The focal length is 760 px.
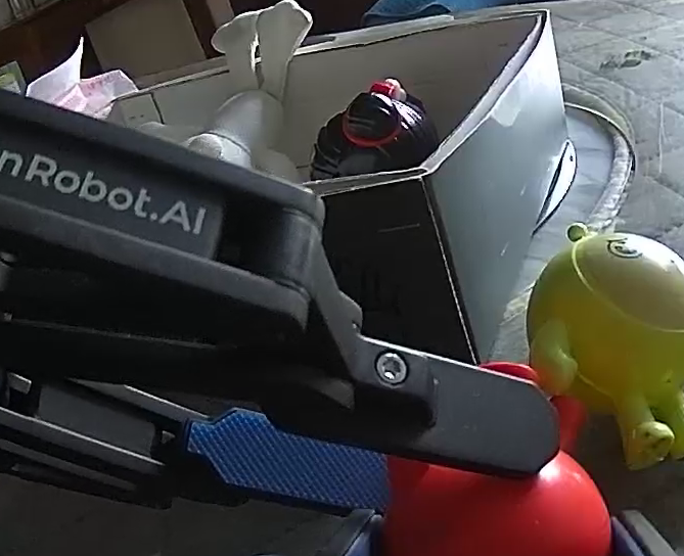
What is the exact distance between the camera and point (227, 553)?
214mm

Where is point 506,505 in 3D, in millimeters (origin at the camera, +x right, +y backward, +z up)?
(27, -119, -38)

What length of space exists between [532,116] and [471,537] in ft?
0.682

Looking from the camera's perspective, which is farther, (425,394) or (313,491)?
(313,491)

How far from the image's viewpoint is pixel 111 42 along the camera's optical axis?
9.487ft

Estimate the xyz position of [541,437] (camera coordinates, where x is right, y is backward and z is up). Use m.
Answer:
(0.033, -0.122, -0.027)

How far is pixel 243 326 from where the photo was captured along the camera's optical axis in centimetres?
9.3

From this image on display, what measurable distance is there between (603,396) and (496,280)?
0.076 metres

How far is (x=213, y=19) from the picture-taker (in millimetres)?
2669

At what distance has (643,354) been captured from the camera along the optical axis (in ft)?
0.566

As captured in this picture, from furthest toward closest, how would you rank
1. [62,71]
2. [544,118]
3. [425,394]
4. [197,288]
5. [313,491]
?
[62,71] → [544,118] → [313,491] → [425,394] → [197,288]

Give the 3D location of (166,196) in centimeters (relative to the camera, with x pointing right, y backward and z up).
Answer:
(-2.2, -9.1, 1.0)

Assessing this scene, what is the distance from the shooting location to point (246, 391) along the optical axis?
0.375 feet

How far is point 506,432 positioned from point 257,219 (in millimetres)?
57

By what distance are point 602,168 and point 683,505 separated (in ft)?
0.645

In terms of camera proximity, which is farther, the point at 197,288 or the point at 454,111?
the point at 454,111

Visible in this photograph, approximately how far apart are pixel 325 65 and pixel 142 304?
33.0 centimetres

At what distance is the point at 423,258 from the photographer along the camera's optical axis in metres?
0.216

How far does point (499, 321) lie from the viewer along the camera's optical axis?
0.827 feet

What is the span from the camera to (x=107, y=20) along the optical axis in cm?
281.8

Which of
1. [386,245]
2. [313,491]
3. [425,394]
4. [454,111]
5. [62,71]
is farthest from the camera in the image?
[62,71]

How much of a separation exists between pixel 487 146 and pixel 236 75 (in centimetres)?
22.4
